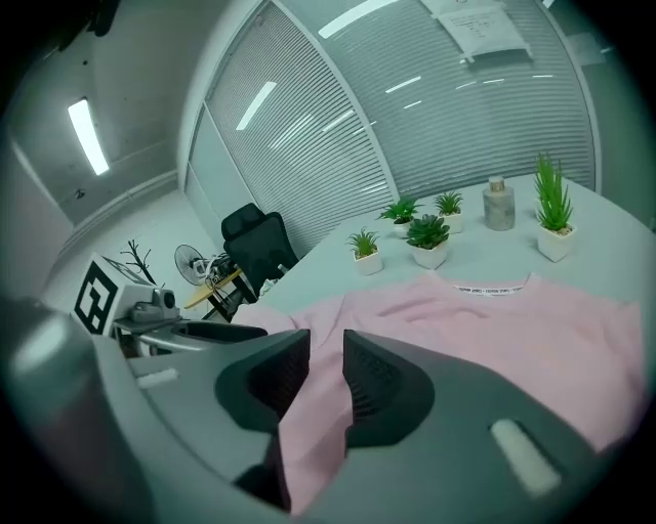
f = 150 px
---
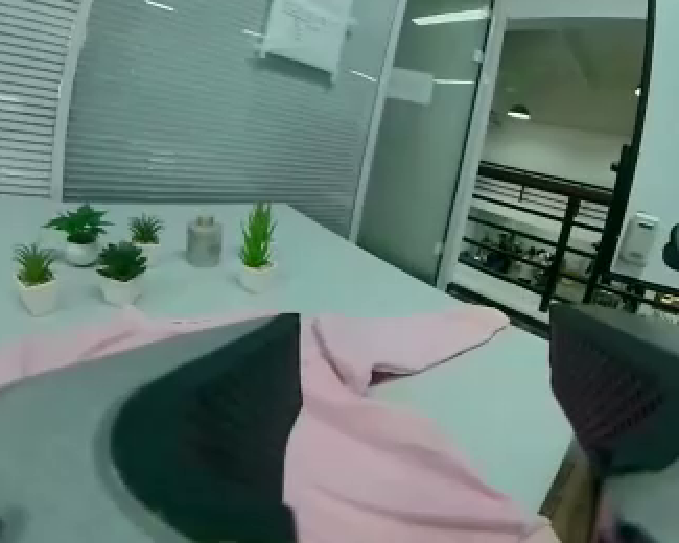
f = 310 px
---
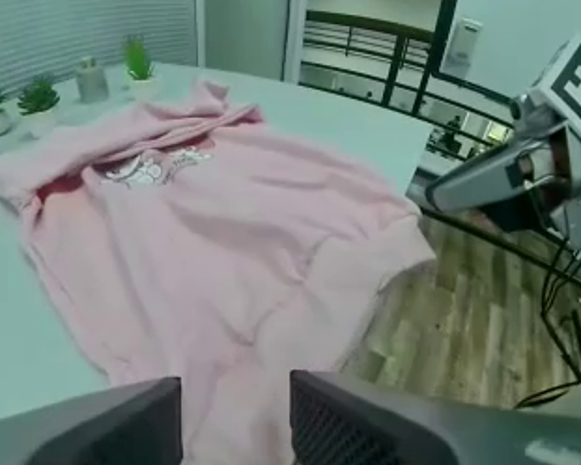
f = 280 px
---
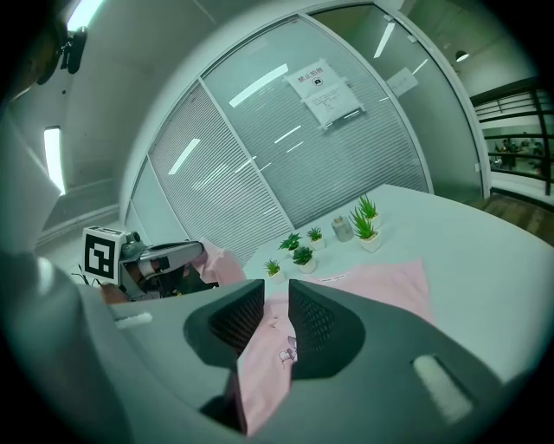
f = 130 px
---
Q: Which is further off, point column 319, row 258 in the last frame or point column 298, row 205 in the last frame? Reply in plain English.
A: Comparing point column 298, row 205 in the last frame and point column 319, row 258 in the last frame, the more distant object is point column 298, row 205 in the last frame.
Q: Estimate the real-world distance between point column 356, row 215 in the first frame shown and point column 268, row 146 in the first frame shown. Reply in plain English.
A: The 3D distance between point column 356, row 215 in the first frame shown and point column 268, row 146 in the first frame shown comes to 76.8 centimetres.
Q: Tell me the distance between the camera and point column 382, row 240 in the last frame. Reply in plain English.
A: The estimated depth of point column 382, row 240 in the last frame from the camera is 33.0 centimetres.
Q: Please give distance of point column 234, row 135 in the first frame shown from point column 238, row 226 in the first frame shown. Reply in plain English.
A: A string stretched from point column 234, row 135 in the first frame shown to point column 238, row 226 in the first frame shown would measure 78.1 centimetres.
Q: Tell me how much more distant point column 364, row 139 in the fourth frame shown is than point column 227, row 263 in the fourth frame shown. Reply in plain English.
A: The offset in depth of point column 364, row 139 in the fourth frame shown relative to point column 227, row 263 in the fourth frame shown is 45.5 centimetres.
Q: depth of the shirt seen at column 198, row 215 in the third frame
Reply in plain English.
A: The distance between the lens and the shirt seen at column 198, row 215 in the third frame is 21.3 centimetres.
